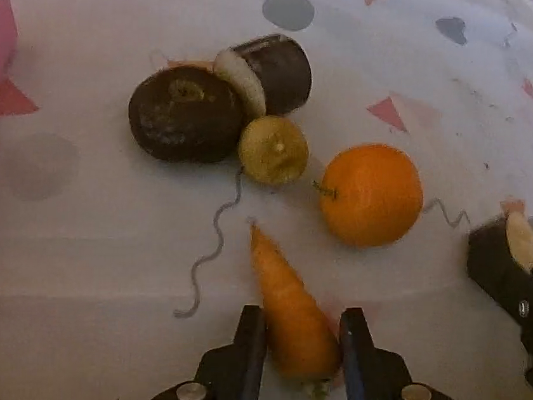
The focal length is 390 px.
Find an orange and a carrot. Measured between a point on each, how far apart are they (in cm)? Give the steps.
Orange: at (372, 198), depth ≈ 12.9 cm
Carrot: at (302, 341), depth ≈ 11.1 cm
Difference across the image ≈ 4.9 cm
Depth difference = 12.9 - 11.1 = 1.8 cm
Total distance = √(difference across the image² + depth difference²) = √(4.9² + 1.8²) = 5.2 cm
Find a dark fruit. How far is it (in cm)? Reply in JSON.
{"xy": [186, 115], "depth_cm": 12.8}
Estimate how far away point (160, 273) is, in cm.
11.9
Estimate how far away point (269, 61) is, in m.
0.14
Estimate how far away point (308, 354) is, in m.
0.11
